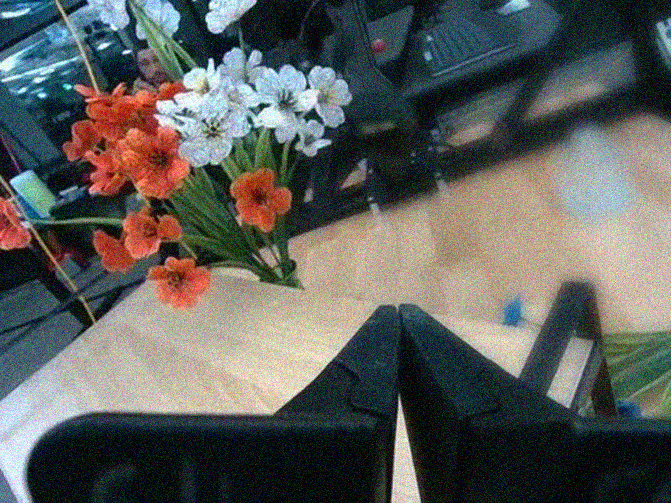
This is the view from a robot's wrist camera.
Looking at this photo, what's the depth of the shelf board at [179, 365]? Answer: 12.4 inches.
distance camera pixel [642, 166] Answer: 20.6 inches.
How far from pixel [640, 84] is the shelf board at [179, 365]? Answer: 26.5 inches.
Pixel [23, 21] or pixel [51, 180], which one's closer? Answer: Pixel [51, 180].
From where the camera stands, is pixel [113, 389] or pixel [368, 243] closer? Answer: Pixel [113, 389].
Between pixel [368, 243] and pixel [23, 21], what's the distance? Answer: 145.5 inches.
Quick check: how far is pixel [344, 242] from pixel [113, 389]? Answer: 16.1 inches.
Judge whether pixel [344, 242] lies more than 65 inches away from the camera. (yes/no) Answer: No.
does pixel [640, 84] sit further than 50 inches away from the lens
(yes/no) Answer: No.
